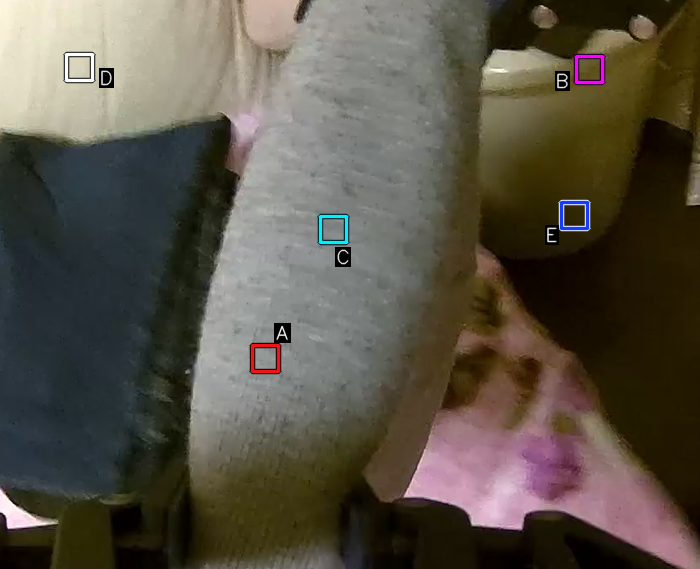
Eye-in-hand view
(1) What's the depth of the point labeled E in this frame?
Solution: 90.1 cm
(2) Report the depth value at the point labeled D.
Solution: 55.3 cm
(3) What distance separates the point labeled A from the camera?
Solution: 11.5 cm
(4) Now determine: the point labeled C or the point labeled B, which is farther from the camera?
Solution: The point labeled B
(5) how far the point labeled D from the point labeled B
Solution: 52.6 cm
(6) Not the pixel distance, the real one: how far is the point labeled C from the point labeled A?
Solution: 2.8 cm
